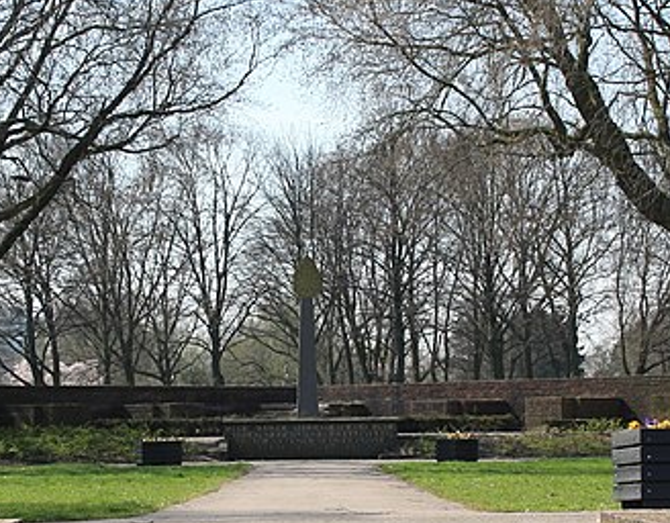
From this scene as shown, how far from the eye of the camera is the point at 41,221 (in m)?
47.5

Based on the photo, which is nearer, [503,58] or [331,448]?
[503,58]

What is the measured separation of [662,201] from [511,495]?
14614 mm

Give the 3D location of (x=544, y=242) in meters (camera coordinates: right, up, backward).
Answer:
(8.48, 0.77, -67.13)

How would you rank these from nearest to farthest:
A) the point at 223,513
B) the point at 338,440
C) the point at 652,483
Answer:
the point at 652,483, the point at 223,513, the point at 338,440

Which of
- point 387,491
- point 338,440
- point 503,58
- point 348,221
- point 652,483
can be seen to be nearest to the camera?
point 652,483

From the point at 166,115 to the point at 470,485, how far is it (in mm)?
14236

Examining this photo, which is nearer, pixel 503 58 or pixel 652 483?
pixel 652 483

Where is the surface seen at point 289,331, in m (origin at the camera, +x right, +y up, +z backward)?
(-2.16, -3.32, -77.81)

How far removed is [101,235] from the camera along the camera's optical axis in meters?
72.3

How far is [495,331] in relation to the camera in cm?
6967

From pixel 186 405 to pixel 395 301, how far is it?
18.1 metres

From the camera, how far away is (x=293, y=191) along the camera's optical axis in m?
75.9

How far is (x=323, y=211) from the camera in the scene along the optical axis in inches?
2969

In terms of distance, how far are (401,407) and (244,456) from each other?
21162 mm

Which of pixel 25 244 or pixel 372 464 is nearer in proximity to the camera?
pixel 372 464

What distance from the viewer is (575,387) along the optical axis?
54.4m

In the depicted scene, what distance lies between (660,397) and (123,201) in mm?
27848

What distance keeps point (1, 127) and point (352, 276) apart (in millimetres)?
42764

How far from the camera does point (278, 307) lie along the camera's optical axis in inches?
3003

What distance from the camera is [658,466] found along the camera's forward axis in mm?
15661

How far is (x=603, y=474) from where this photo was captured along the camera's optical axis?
1074 inches

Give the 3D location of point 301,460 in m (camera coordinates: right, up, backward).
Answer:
(-0.77, -4.54, -37.52)
